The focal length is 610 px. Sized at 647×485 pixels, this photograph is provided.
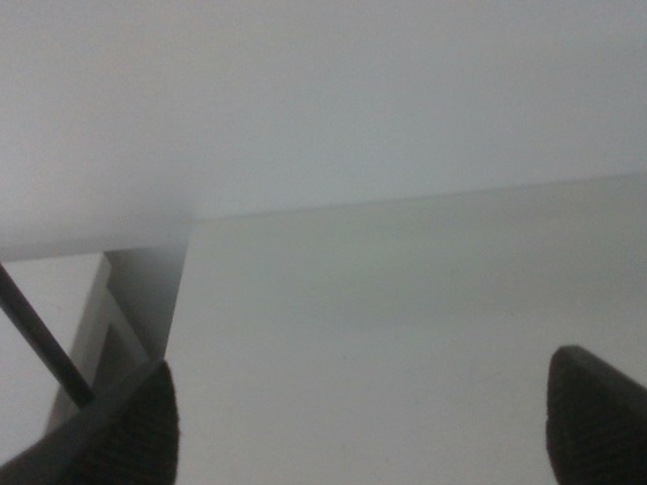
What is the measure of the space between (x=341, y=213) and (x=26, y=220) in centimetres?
38.0

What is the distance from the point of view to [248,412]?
0.547 m

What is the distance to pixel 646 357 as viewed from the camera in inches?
20.31

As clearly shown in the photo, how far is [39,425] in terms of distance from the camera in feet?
1.895

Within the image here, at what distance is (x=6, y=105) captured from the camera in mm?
647

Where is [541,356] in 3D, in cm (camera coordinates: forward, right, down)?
(53.5, 19.4, 10.1)

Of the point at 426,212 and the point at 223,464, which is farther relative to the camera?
the point at 426,212

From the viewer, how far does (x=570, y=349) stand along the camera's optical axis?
112mm

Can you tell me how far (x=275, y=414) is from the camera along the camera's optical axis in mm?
541

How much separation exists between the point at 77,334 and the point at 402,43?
17.58 inches

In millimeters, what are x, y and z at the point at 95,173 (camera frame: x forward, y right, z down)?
(705, -257, -78)

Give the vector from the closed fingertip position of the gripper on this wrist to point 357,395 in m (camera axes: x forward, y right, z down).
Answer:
(0.421, 0.021, 0.107)

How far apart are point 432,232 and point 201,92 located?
0.285 meters

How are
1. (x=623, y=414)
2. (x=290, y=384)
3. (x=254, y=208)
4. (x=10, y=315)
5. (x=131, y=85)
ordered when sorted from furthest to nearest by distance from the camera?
(x=254, y=208)
(x=131, y=85)
(x=290, y=384)
(x=10, y=315)
(x=623, y=414)

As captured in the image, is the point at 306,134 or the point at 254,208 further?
the point at 254,208

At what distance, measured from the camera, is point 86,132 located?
66.7cm

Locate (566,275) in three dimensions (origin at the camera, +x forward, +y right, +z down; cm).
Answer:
(59.4, 24.1, 3.3)

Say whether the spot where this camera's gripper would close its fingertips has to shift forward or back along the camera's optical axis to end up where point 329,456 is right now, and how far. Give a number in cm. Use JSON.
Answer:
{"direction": "forward", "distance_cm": 38.7}

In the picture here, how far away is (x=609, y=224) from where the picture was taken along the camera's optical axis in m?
0.632

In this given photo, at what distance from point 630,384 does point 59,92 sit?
2.128ft

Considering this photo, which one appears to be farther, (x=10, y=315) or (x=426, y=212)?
(x=426, y=212)

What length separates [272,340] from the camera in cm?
60.1

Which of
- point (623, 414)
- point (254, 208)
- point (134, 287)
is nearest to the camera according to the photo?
point (623, 414)

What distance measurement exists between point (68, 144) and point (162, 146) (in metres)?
0.100

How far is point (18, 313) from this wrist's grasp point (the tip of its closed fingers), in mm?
443

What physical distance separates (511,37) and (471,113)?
8.9 cm

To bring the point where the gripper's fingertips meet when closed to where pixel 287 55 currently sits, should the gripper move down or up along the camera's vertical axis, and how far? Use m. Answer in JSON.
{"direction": "up", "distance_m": 0.212}
